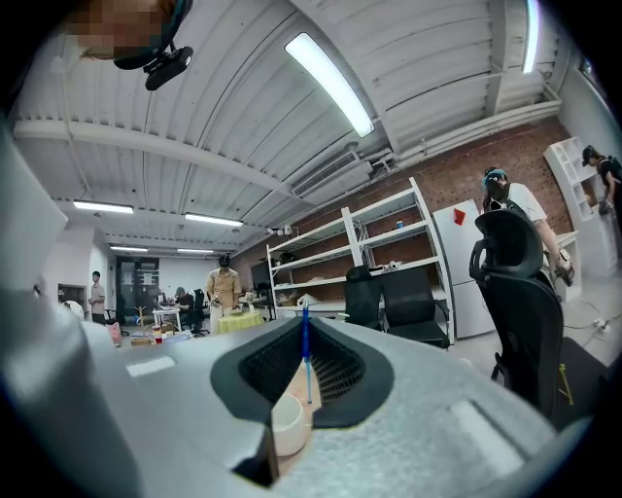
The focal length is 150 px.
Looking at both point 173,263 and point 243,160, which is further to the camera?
point 173,263

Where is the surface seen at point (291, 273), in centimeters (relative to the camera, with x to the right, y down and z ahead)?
(-42.8, 65.5, 342.2)

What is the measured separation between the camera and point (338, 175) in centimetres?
221.9

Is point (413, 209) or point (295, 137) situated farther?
point (413, 209)

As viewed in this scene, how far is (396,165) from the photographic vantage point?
6.404 ft

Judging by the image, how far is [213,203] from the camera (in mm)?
2727

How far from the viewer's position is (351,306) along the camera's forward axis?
1506 mm

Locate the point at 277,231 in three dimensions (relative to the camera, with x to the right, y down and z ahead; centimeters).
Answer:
(-68.0, -32.6, 309.6)

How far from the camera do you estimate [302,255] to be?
3.297 meters

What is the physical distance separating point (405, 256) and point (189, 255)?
628.9 centimetres

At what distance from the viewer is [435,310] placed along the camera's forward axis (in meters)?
1.060

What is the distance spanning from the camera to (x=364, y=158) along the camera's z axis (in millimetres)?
2037

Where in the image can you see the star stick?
(308,367)

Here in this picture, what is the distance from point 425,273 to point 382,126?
199.3 cm

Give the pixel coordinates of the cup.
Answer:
[288,425]

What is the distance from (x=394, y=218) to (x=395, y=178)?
718 mm

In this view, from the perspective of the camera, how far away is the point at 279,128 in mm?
1527

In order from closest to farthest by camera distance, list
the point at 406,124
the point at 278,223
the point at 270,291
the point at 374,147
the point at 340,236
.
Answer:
the point at 406,124, the point at 374,147, the point at 340,236, the point at 270,291, the point at 278,223

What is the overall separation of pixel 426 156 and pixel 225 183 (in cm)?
331.2
